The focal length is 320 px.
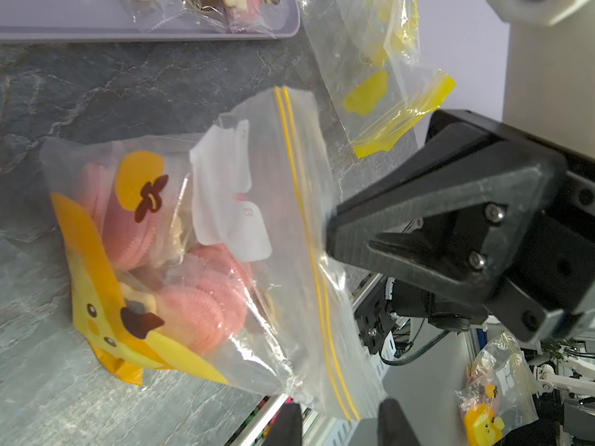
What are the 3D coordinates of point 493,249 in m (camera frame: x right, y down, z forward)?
(0.072, 0.009, 0.109)

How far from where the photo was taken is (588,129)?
101 mm

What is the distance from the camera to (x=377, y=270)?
0.365ft

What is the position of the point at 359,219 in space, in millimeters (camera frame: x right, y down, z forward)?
(22, -1, 107)

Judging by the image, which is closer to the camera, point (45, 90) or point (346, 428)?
point (45, 90)

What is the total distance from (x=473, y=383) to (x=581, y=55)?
2.583ft

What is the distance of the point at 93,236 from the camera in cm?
15.4

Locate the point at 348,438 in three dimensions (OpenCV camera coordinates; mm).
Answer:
(65, 252, 380)

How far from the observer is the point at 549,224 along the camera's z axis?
0.102 m

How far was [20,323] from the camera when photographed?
18.9 centimetres

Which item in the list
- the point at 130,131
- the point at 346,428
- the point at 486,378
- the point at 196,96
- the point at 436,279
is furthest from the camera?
the point at 486,378

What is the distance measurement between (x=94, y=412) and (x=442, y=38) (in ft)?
2.256

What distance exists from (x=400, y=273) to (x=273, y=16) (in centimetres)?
32.1

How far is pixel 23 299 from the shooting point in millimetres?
192

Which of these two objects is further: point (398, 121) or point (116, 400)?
point (398, 121)

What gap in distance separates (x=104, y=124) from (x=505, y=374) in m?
0.870

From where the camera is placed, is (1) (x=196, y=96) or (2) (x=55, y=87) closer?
(2) (x=55, y=87)

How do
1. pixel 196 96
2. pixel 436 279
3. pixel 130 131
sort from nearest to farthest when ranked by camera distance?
pixel 436 279 < pixel 130 131 < pixel 196 96

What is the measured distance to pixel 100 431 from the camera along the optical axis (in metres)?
0.208

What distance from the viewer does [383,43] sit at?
0.372m

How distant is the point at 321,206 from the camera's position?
0.356 ft

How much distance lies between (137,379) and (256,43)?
0.299 m

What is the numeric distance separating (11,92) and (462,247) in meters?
0.248
